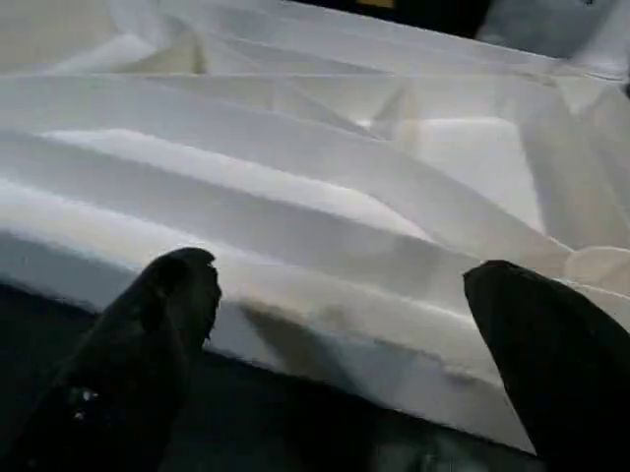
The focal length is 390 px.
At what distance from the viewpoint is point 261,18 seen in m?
0.332

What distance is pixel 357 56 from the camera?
0.329 metres

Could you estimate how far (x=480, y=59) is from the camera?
1.060ft

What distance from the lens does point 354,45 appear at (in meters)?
0.327

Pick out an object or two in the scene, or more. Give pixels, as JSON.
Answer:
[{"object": "white tray", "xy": [296, 296]}]

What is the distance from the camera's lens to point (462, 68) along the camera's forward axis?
0.323m
